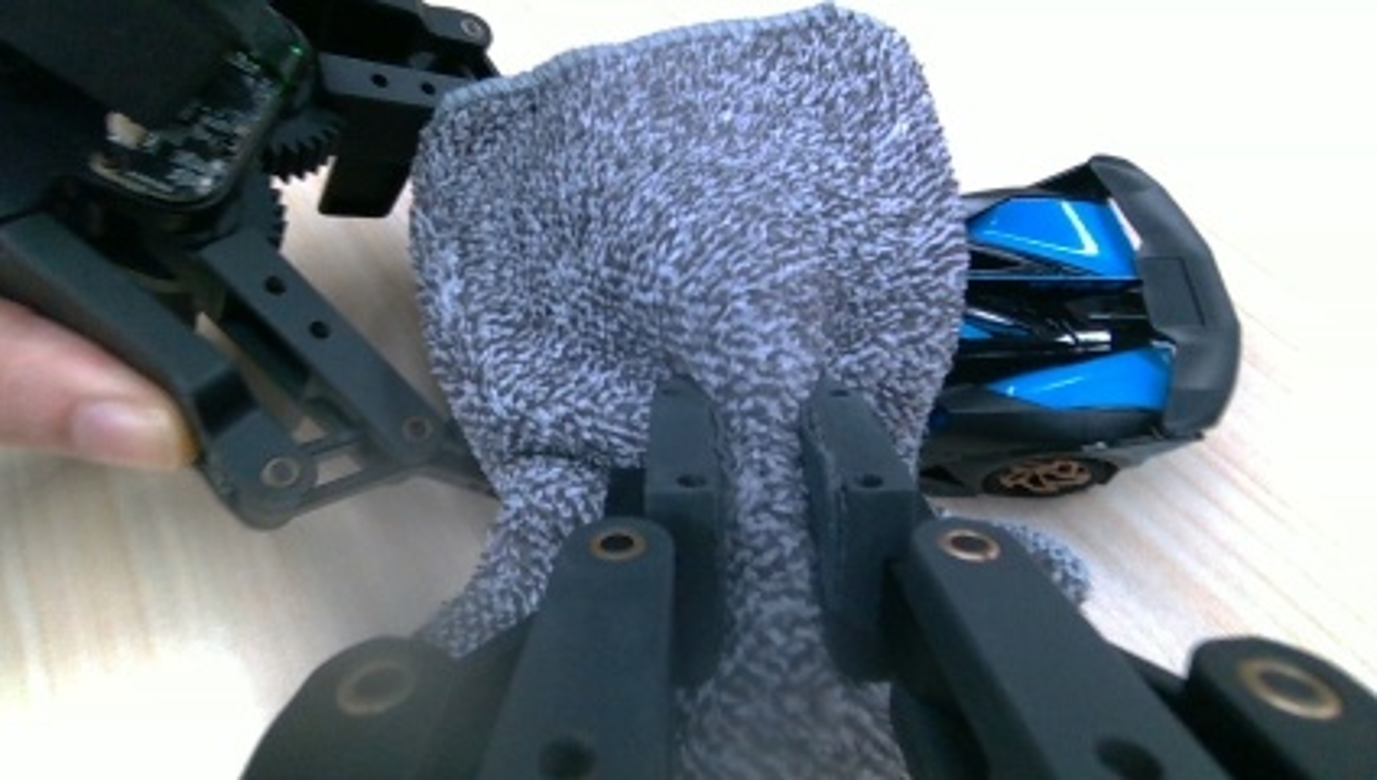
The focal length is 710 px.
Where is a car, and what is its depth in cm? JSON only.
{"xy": [1092, 378], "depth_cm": 13.3}
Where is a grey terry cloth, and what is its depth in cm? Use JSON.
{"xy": [686, 219], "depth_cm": 10.8}
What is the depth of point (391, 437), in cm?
12.1
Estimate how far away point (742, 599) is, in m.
0.085
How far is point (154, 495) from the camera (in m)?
0.176
